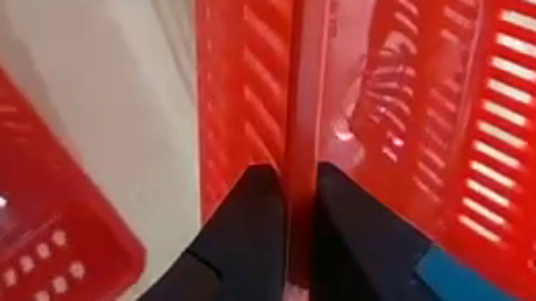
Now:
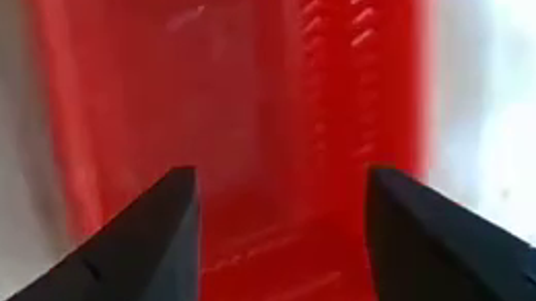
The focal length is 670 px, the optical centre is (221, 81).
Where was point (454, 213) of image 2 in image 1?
on the gripper
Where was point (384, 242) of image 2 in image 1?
on the gripper
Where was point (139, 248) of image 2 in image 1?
on the gripper
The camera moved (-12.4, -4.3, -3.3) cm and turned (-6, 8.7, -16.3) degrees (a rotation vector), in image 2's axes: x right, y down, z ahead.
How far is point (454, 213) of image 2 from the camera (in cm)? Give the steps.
Same point in image 1: it moves with the camera, so can't triangulate
Depth ≈ 8.6 cm
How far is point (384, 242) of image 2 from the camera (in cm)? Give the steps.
Same point in image 1: it moves with the camera, so can't triangulate
Depth ≈ 9.5 cm
